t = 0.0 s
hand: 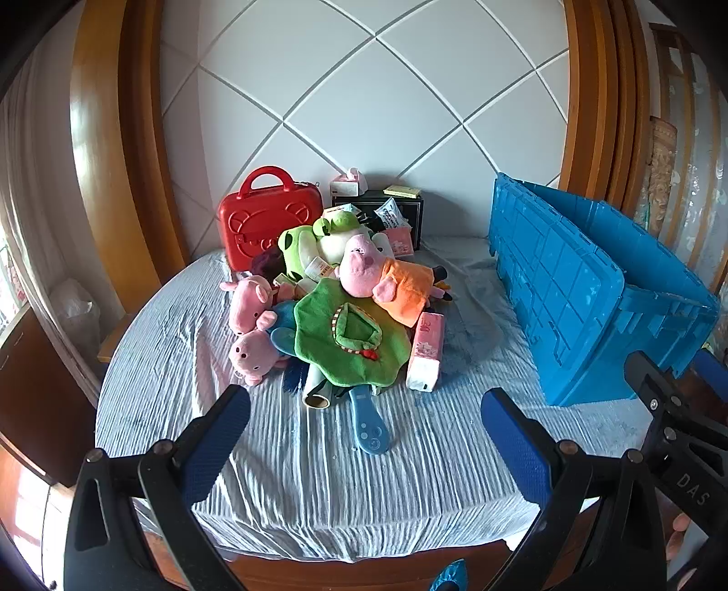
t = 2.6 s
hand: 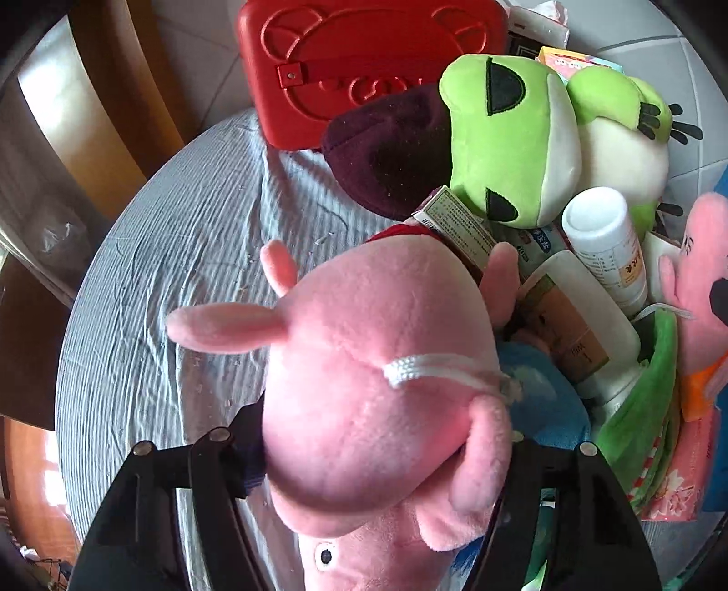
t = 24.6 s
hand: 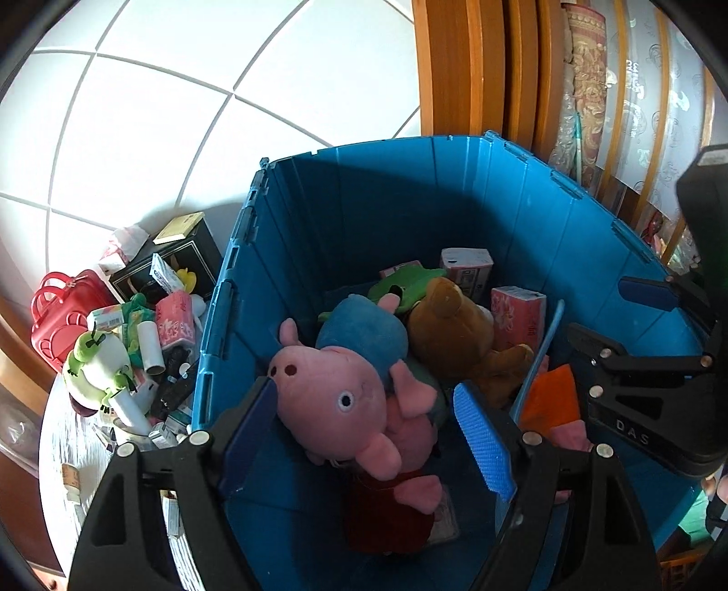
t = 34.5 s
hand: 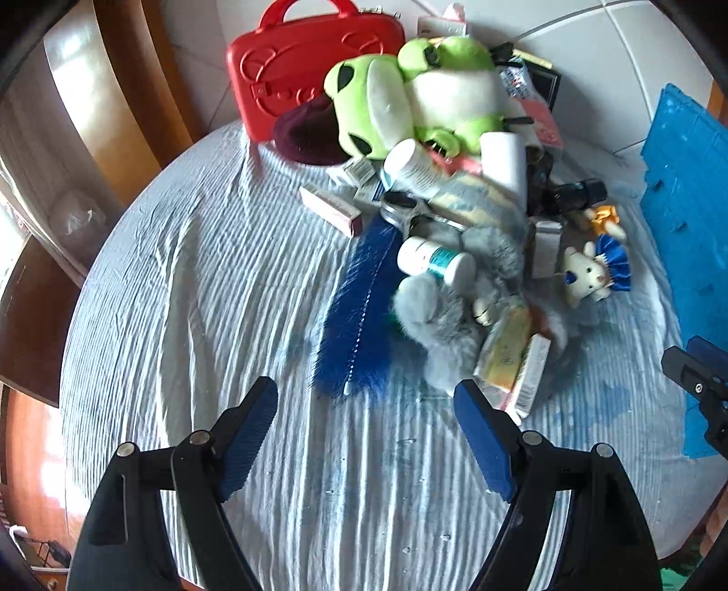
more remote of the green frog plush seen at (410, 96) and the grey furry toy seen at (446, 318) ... the green frog plush
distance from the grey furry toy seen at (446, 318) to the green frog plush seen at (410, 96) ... 9.2 inches
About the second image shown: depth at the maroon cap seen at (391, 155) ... 6.8 inches
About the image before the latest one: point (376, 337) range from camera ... 10.0 inches
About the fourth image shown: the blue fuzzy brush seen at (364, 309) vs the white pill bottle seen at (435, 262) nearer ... the white pill bottle
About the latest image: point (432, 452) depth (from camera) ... 7.9 inches
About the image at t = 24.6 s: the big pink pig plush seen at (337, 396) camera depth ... 7.3 inches
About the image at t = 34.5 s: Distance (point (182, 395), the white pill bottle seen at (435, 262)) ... 10.5 inches
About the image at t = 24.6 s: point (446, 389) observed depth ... 13.4 inches
